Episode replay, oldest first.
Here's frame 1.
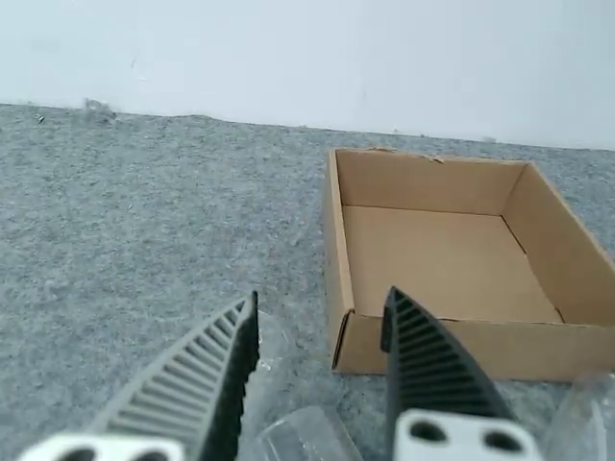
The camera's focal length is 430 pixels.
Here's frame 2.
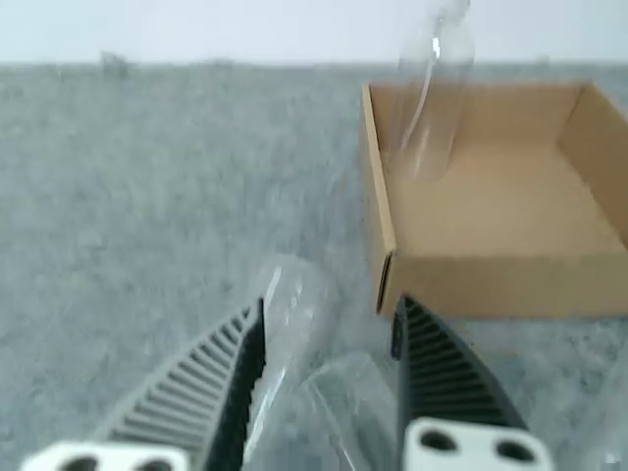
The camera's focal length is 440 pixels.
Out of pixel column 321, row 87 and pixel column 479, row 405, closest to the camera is pixel column 479, row 405.
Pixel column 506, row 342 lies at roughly 9 in from the camera.
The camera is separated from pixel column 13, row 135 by 14 in.
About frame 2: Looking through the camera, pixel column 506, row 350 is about 9 in away.
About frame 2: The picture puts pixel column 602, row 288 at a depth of 8 in.
